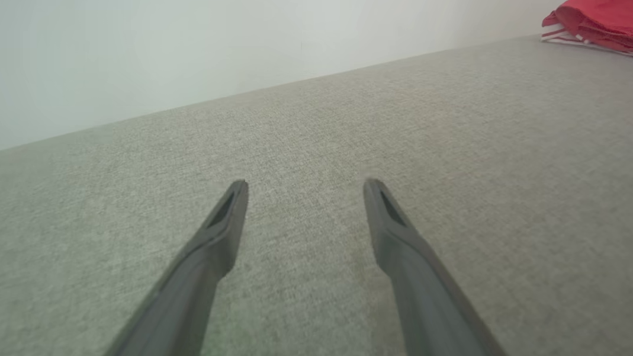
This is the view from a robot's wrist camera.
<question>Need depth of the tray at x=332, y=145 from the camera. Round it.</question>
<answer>Tray not visible.</answer>
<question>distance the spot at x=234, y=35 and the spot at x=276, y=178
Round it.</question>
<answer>Roughly 13 inches.</answer>
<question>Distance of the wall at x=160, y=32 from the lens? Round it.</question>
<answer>Roughly 14 inches.</answer>
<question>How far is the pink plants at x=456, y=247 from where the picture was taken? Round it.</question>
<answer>Not in frame.</answer>
